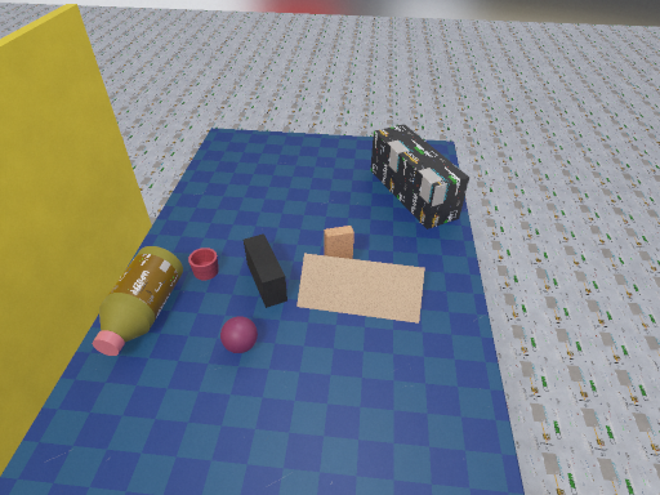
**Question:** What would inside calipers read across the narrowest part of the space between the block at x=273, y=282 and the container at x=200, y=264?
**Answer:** 0.038 meters.

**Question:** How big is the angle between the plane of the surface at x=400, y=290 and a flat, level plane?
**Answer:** 39°.

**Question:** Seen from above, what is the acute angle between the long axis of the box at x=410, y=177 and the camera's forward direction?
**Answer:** 26°.

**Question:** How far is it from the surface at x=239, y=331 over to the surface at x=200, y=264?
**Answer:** 0.167 meters.

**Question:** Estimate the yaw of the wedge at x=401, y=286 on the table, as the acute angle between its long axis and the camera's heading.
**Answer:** 81°.

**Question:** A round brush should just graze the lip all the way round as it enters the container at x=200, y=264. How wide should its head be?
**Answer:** 0.032 meters.

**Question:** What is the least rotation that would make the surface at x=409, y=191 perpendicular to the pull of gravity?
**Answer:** 90°.

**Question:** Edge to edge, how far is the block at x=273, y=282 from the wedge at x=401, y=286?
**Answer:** 0.014 meters.

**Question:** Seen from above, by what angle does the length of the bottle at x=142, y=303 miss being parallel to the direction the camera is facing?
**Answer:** 10°.

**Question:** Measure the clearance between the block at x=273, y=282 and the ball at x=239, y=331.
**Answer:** 0.042 meters.

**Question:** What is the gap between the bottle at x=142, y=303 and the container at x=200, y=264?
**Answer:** 0.011 meters.

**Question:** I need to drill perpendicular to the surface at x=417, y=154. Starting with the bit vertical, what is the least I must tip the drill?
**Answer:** 0°.

